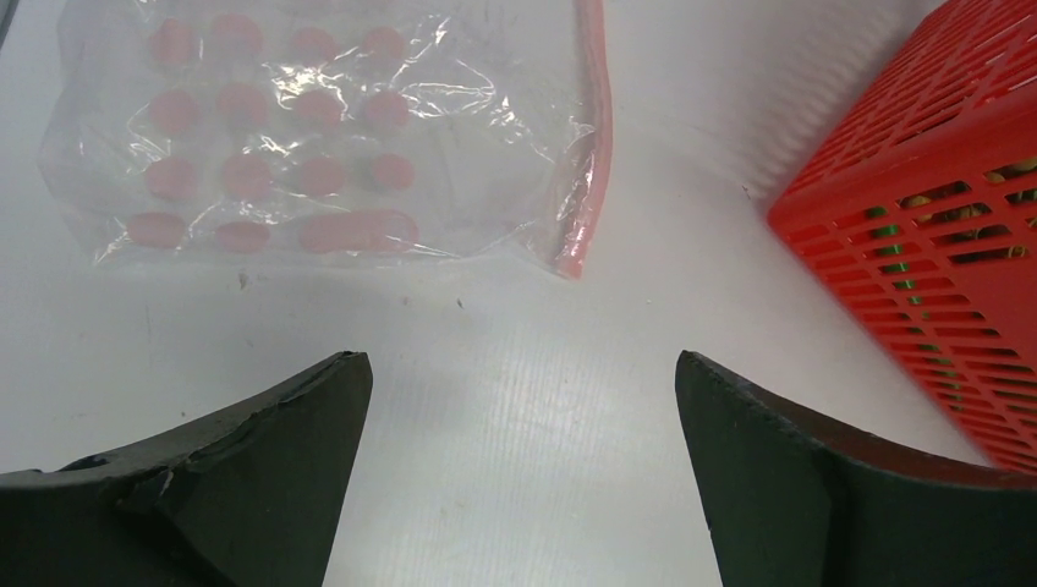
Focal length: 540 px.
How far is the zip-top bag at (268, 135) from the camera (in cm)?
34.2
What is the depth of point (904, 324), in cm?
36.6
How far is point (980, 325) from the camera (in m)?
0.30
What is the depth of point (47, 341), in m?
0.31
